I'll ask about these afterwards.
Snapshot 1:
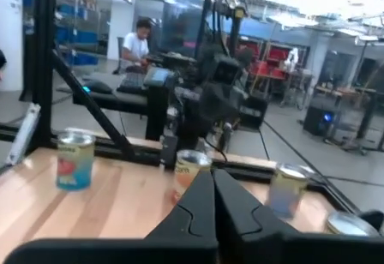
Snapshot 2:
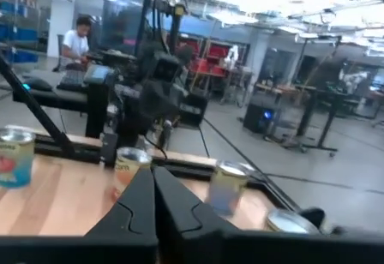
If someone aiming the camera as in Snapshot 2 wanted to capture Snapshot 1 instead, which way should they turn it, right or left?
left
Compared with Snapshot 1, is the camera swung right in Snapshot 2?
yes
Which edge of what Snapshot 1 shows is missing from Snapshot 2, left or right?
left
